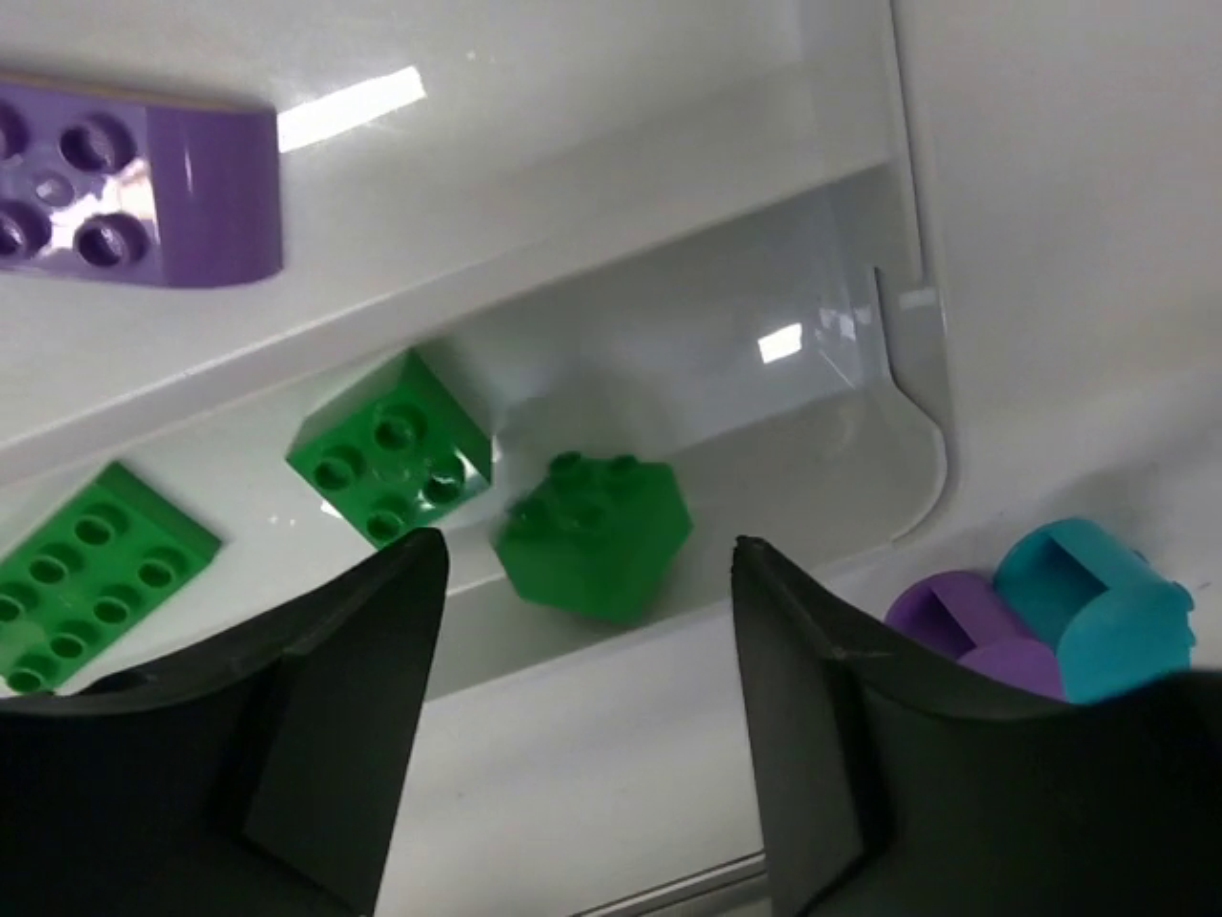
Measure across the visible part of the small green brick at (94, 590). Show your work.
Actual size ≈ 3.0 cm
Edge pixels: (42, 527), (126, 629)
Size in the image = √((126 − 42)² + (629 − 527)²) = 132 px
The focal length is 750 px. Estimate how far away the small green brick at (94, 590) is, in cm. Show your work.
Depth = focal length × actual size ÷ size in the image = 750 × 3.0 ÷ 132 = 17.0 cm
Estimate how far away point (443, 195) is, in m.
0.15
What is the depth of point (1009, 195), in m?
0.17
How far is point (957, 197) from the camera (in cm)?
17.3
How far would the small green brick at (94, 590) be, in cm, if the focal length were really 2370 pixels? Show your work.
Depth = focal length × actual size ÷ size in the image = 2370 × 3.0 ÷ 132 = 53.9 cm
